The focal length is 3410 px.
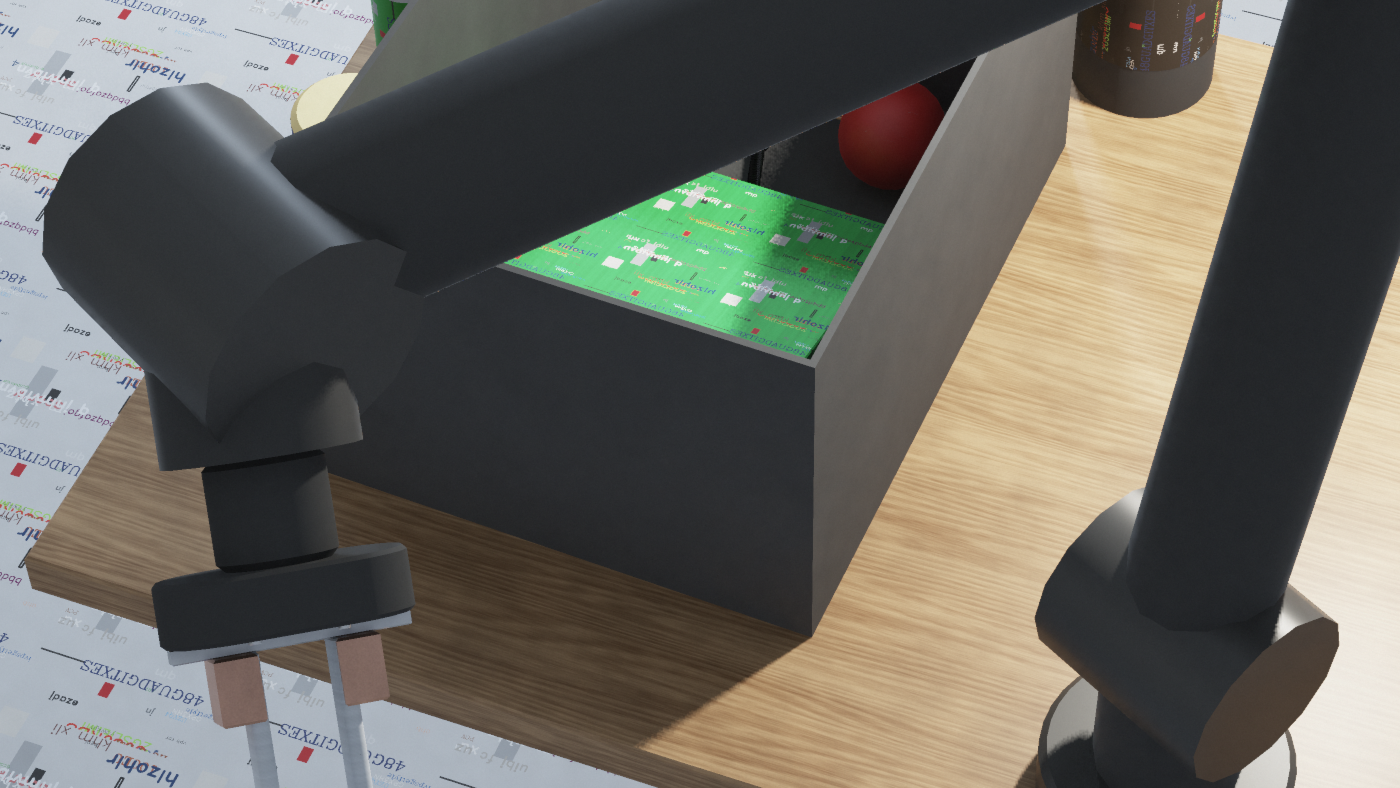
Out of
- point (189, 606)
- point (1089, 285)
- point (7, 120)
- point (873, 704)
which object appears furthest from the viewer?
point (7, 120)

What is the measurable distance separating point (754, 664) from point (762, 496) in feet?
0.363

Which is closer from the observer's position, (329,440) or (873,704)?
(329,440)

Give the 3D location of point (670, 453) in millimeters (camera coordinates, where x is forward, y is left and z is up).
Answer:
(1758, 15, -31)

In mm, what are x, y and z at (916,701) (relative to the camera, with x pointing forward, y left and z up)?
(1797, -114, -162)

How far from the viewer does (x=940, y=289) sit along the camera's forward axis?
1.862m

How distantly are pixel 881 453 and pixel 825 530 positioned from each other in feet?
0.278

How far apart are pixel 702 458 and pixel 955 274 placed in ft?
0.717

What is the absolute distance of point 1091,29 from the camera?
6.706 feet

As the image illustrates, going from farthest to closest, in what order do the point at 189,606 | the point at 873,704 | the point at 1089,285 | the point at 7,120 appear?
the point at 7,120, the point at 1089,285, the point at 873,704, the point at 189,606

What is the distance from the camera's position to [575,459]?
1.797 m

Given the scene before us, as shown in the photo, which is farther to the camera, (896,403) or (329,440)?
(896,403)

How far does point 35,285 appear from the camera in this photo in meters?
2.917

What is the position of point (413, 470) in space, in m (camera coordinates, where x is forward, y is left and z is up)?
(1.868, 0.157, -0.042)

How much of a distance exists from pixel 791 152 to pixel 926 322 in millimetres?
239

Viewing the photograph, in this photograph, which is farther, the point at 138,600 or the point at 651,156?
the point at 138,600

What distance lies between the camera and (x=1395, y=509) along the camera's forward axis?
1.875m

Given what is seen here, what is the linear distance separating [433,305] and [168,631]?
50.9cm

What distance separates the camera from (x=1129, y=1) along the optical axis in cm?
200.6

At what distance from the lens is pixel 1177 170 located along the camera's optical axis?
2046 mm

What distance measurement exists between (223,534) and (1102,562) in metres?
0.516

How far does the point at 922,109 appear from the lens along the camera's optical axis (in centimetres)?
199.3

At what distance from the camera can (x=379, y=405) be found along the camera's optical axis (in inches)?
72.30
